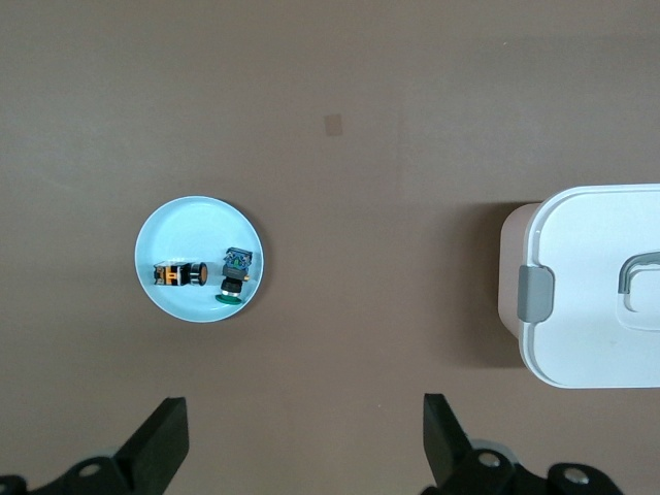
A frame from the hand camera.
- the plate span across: 7.3 in.
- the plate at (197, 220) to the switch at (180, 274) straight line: 3.3 in.
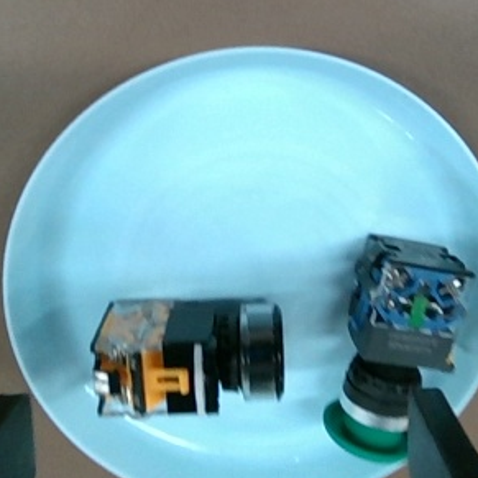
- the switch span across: 1.6 in.
